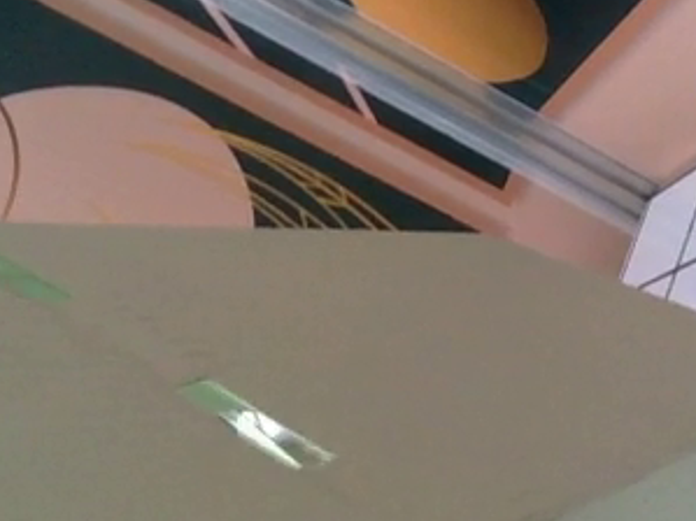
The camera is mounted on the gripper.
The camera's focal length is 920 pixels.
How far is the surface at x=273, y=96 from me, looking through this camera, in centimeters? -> Close to 81.7 cm.
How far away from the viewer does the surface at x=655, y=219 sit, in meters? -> Close to 0.735 m.
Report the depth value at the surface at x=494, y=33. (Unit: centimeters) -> The surface at x=494, y=33 sits about 74.8 cm away.
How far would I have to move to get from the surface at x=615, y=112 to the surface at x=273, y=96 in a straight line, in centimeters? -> That's roughly 28.7 cm.
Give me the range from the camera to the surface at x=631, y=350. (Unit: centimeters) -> It's 16.0 cm away.
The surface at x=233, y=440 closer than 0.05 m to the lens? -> No
